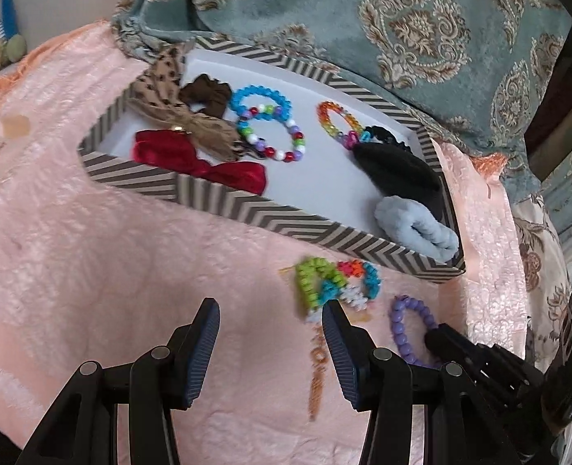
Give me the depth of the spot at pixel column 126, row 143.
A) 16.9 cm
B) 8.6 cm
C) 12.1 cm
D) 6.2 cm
A
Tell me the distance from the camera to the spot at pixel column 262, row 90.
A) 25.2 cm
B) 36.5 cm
A
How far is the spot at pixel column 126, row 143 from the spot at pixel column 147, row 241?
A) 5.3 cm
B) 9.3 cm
B
